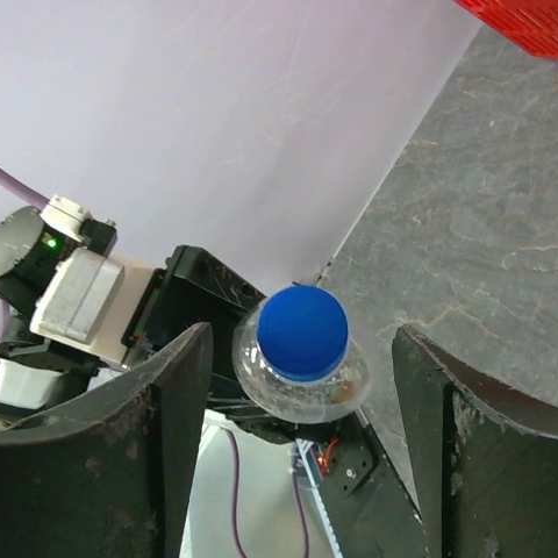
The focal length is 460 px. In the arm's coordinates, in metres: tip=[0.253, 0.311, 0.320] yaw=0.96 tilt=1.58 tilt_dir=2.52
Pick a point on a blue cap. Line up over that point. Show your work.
Blue cap: pixel (302, 333)
Where the gripper would land: (301, 334)
Error right in the picture ≈ 0.004 m
Error up in the picture ≈ -0.002 m
Picture right, in the arm's axes = (cos(yaw), sin(yaw)) = (cos(0.96), sin(0.96)) = (0.574, 0.819)
Picture up, in the arm's axes = (-sin(yaw), cos(yaw)) = (-0.819, 0.574)
Move = error right · picture right + error up · picture up = 0.004 · (0.574, 0.819) + (-0.002) · (-0.819, 0.574) = (0.004, 0.002) m
Goal = tip + move = (0.253, 0.311) + (0.004, 0.002) = (0.257, 0.313) m
Length of the move = √(0.004² + 0.002²) = 0.004 m
Lined up already (within 0.02 m)? 0.004 < 0.02, so yes
